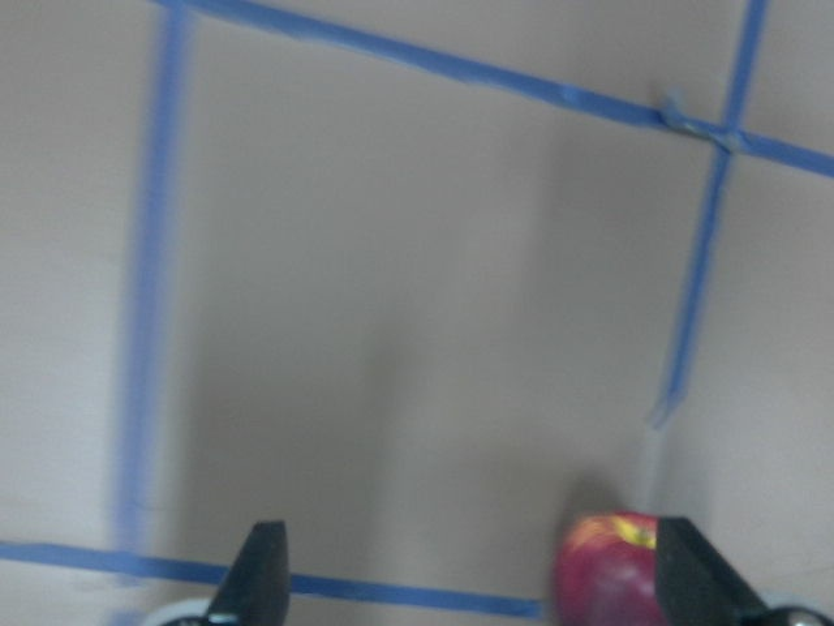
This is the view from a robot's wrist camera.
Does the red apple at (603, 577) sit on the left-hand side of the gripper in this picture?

No

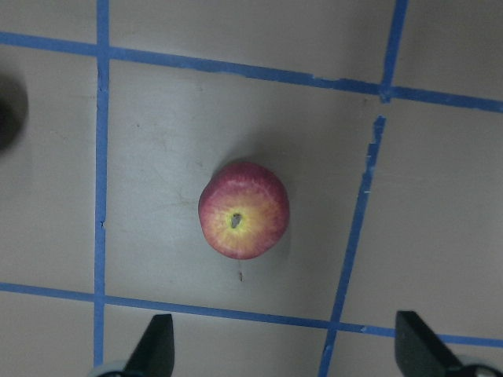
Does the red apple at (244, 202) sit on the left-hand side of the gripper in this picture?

Yes

